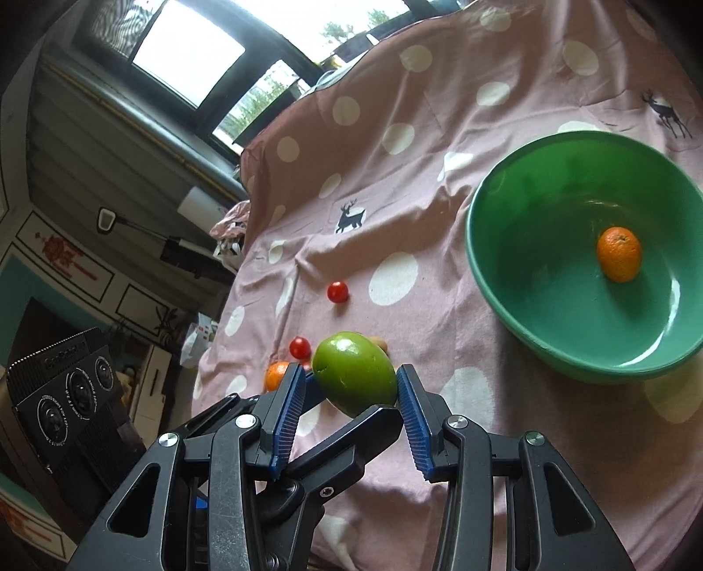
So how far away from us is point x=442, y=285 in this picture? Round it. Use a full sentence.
The distance between the camera and point x=442, y=285 comes out to 0.25 m.
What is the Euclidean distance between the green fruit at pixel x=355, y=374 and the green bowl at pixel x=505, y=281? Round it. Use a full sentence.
A string stretched from the green fruit at pixel x=355, y=374 to the green bowl at pixel x=505, y=281 would measure 0.15 m.
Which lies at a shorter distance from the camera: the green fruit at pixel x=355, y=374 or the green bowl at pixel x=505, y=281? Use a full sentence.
Of the green fruit at pixel x=355, y=374 and the green bowl at pixel x=505, y=281, the lower depth value goes to the green fruit.
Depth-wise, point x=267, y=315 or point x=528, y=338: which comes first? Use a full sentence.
Of point x=528, y=338 and point x=267, y=315, the one nearer the lens is point x=528, y=338.
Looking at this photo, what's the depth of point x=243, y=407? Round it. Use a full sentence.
The picture puts point x=243, y=407 at a depth of 0.13 m.
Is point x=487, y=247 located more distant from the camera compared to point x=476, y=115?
no
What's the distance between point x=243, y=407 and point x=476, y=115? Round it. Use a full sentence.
Going straight from point x=243, y=407 to point x=476, y=115 covers 0.47 m.
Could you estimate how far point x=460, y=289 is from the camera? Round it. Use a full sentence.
Seen from the camera, point x=460, y=289 lies at a depth of 0.22 m.
